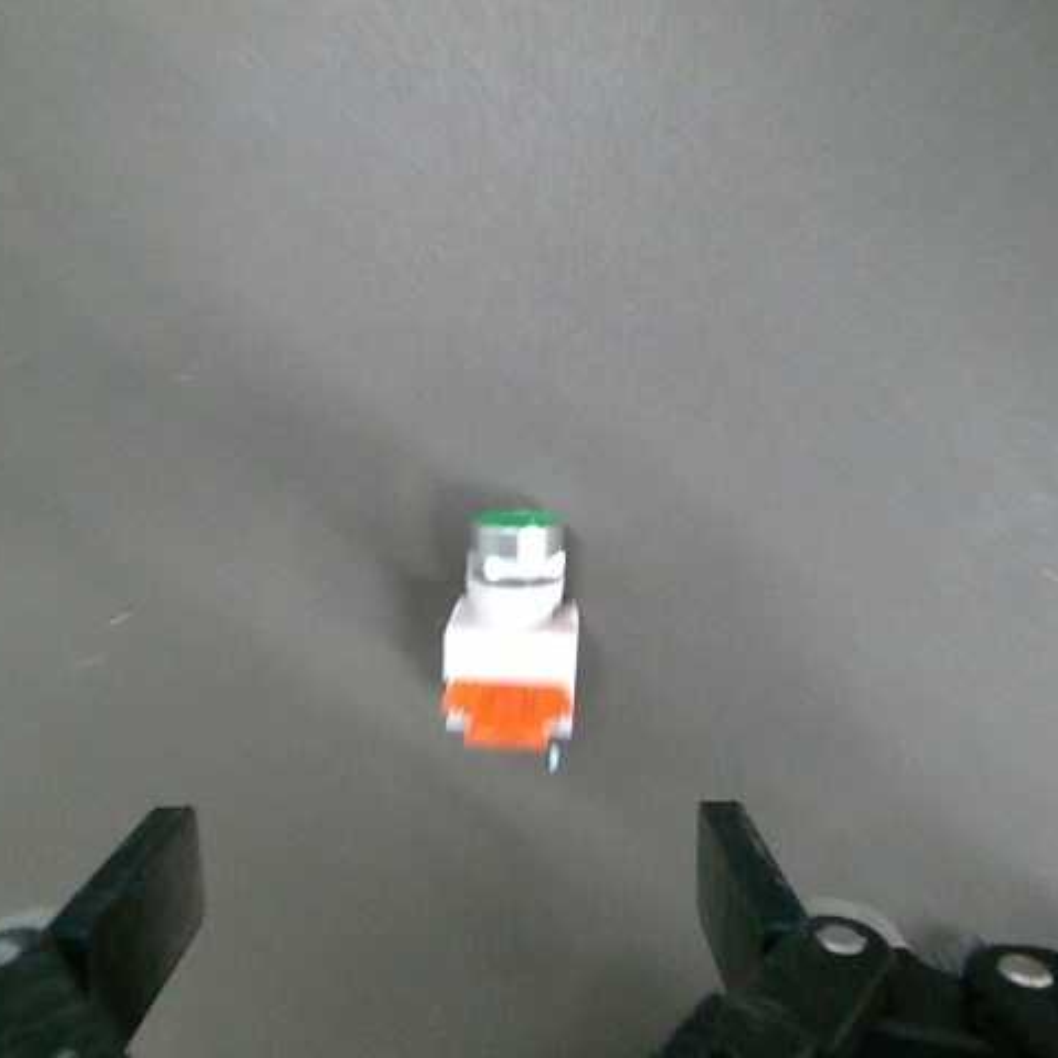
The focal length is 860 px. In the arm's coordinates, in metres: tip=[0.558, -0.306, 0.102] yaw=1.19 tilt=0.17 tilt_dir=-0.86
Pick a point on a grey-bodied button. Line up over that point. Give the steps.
Grey-bodied button: at (515, 639)
Spot straight below the gripper: (490, 692)
Gap right in the image: about 0.007 m
Gap up in the image: about 0.016 m
Image right, in the arm's axes = (cos(yaw), sin(yaw)) = (cos(1.19), sin(1.19)) = (0.372, 0.928)
Image up, in the arm's axes = (-sin(yaw), cos(yaw)) = (-0.928, 0.372)
Move = gap right * image right + gap up * image up = 0.007 * (0.372, 0.928) + 0.016 * (-0.928, 0.372) = (-0.012, 0.012) m
Goal = tip + move = (0.558, -0.306) + (-0.012, 0.012) = (0.546, -0.294) m
Distance to move = sqrt((-0.012)^2 + 0.012^2) = 0.017 m
Lined up already (within 0.02 m)? 0.017 < 0.02, so yes
